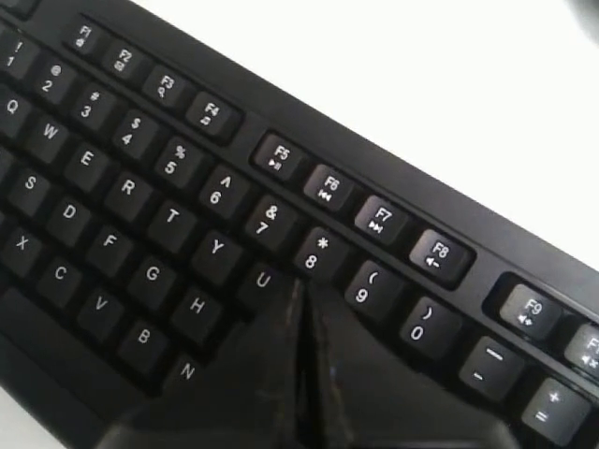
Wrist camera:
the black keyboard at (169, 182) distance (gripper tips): 2.8 inches
